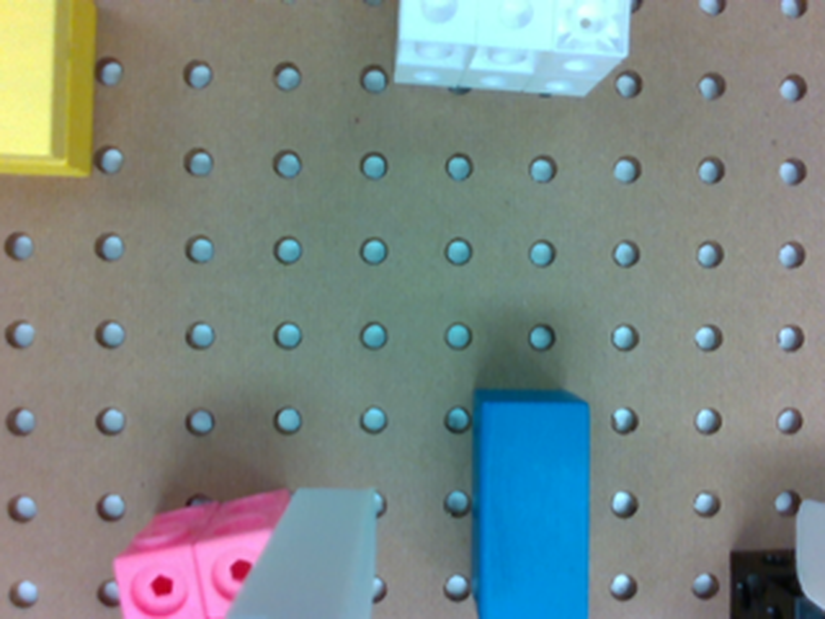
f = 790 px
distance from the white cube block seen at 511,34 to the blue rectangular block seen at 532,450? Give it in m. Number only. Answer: 0.104
